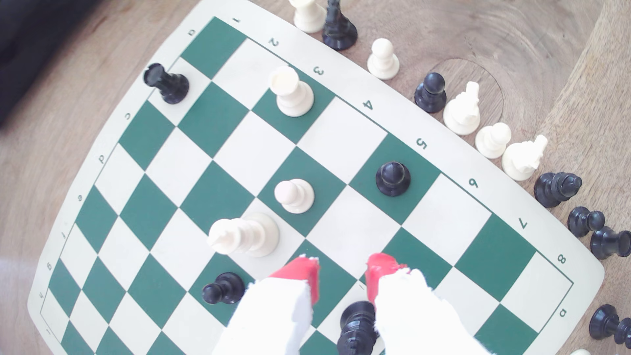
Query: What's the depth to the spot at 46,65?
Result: 0.286 metres
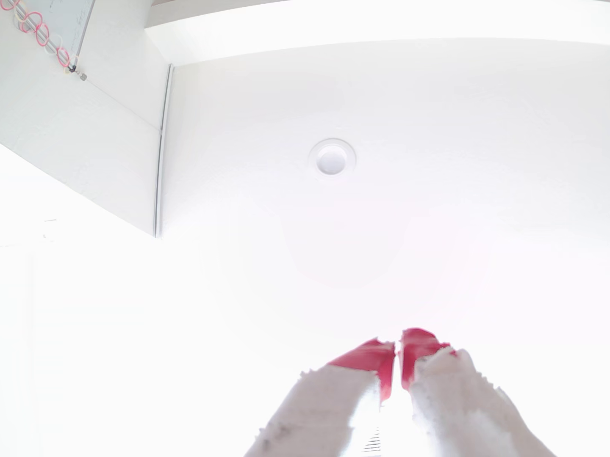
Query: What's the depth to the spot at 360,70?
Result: 0.717 metres
